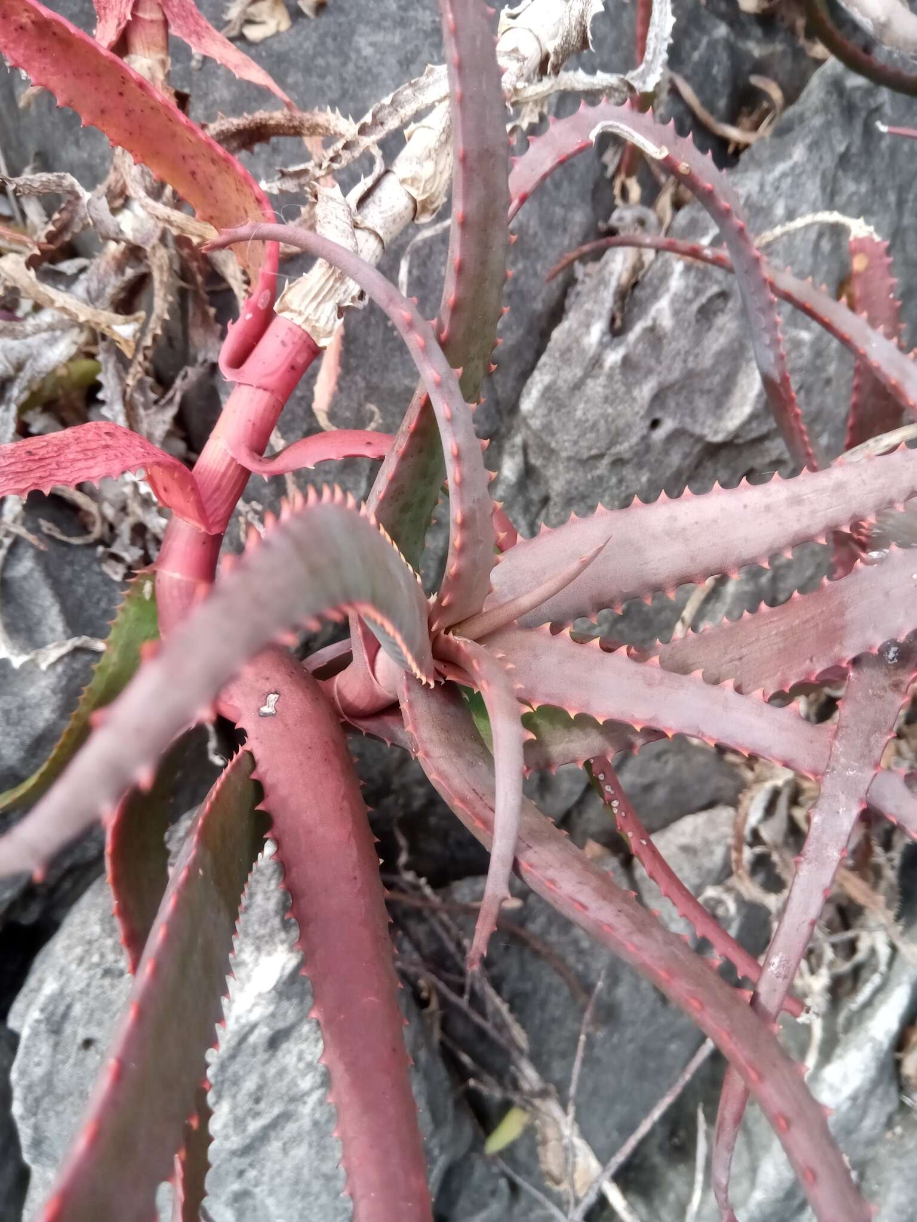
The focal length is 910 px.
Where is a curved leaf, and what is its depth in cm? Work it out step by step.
Position in the image: (446, 412)
Opposite edges: (299, 229), (483, 599)
Span in the image = √((483 - 299)² + (599 - 229)²) = 413 px
Physical span ≈ 11.2 cm
Depth = focal length × physical span / span in the image = 910 × 11.2 / 413 = 24.7 cm
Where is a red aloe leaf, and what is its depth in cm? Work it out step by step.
Position in the image: (338, 932)
Opposite edges: (274, 649), (406, 1221)
Span in the image = √((406 - 274)² + (1221 - 649)²) = 587 px
Physical span ≈ 16.5 cm
Depth = focal length × physical span / span in the image = 910 × 16.5 / 587 = 25.6 cm
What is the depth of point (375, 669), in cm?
28.4
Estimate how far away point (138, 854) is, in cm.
30.3
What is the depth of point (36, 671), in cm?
37.4
